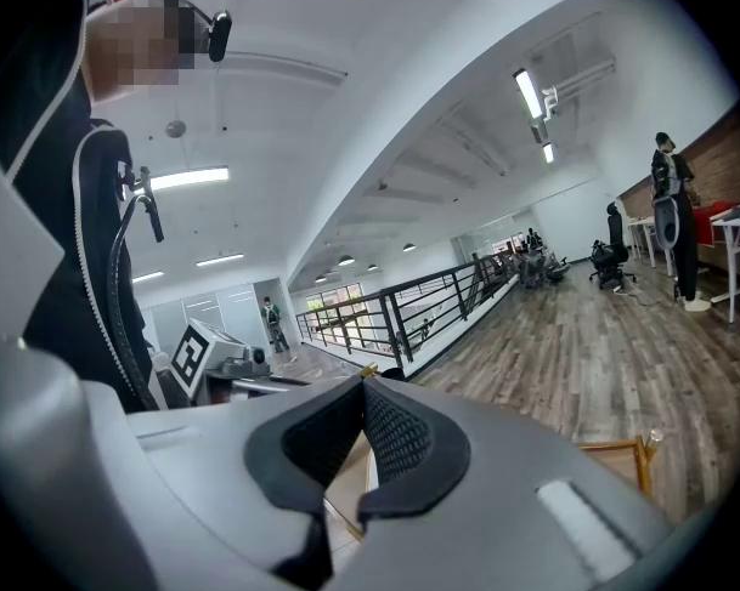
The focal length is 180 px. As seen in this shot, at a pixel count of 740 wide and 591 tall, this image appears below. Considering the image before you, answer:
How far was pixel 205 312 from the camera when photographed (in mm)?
4246

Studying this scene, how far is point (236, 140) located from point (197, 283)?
445.2 cm

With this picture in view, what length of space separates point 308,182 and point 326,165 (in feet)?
2.644

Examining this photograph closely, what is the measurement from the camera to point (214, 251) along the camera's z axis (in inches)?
174.77

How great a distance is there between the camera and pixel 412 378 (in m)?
1.886

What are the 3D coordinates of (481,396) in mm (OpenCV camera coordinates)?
(864, 790, 1212)

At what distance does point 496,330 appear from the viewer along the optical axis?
2256 millimetres

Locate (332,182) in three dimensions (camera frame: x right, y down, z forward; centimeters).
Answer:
(-49.2, -148.2, 213.0)

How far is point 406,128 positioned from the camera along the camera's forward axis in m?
1.069

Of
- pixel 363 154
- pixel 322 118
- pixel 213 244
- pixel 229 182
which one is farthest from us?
pixel 213 244

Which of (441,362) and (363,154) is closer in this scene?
(363,154)

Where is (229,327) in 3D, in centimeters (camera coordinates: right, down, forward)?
(-408.1, 96.9, 451.7)

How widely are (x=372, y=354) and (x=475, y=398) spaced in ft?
5.334

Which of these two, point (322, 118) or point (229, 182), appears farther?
point (229, 182)

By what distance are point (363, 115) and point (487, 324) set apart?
3188mm

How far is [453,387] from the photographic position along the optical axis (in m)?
1.472

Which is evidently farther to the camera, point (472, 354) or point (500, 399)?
point (472, 354)

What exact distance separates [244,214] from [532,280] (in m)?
6.713

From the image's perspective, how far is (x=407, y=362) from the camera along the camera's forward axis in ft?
6.956

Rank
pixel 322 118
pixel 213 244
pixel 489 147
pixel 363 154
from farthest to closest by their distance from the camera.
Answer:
1. pixel 213 244
2. pixel 489 147
3. pixel 322 118
4. pixel 363 154

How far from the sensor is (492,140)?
2768 millimetres

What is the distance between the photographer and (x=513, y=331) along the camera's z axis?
2.000 metres

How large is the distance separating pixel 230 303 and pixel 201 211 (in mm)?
2766
